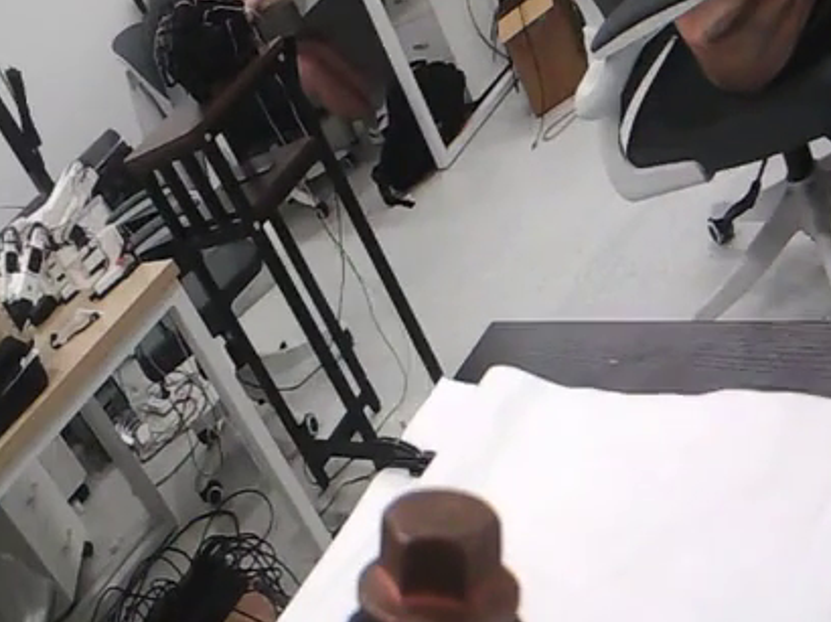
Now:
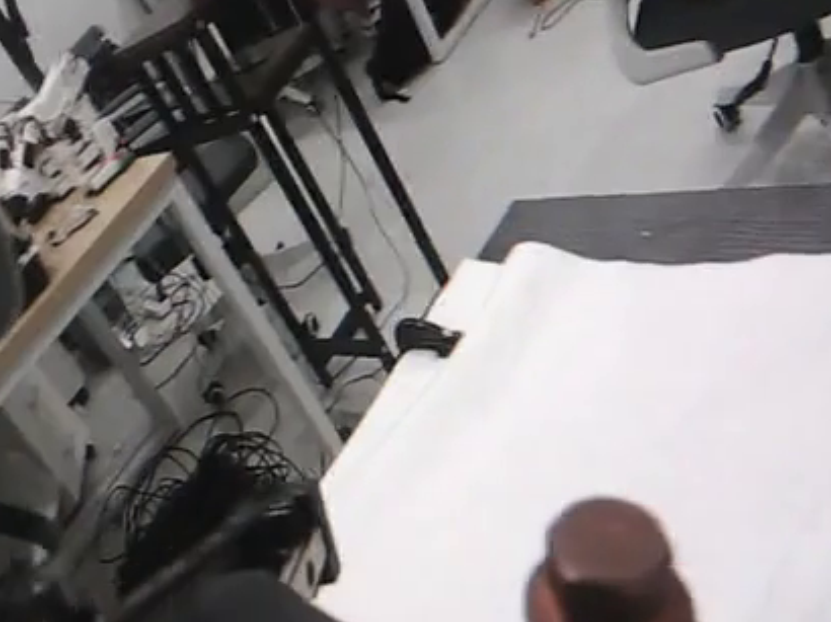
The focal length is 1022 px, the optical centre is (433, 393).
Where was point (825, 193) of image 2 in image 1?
[786, 330]
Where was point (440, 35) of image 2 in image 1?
[446, 143]
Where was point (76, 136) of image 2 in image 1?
[81, 242]
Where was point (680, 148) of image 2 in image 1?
[673, 262]
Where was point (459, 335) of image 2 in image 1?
[432, 455]
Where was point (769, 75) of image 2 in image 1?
[758, 194]
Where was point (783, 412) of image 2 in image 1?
[730, 547]
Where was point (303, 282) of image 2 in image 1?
[302, 383]
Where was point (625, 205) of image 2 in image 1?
[594, 333]
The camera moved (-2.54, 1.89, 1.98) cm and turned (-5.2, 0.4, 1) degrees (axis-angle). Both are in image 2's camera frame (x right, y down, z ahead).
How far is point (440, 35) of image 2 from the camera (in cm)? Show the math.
Same point in image 1: (446, 143)
Lens distortion: small
Without the rotation = (446, 143) rotated by (5.2, -0.4, -1) degrees = (434, 42)
Shift in y = 42 − 35 = 7 px, too small to triangulate
Depth ≈ 356.4 cm
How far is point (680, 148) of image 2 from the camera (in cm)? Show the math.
Same point in image 1: (673, 262)
Lens distortion: small
Without the rotation = (673, 262) rotated by (5.2, -0.4, -1) degrees = (666, 162)
Shift in x = 666 − 680 = -14 px
Pixels from centre = 666 − 433 = 233 px
Depth = (focal length × move right − pixels from centre × move ahead) ÷ shift = (1022 × (-2.54) − 233 × 1.98) ÷ (-14) = (-2595.88 − 461.34) ÷ (-14) = -3057.22 ÷ (-14) = 218.4 cm
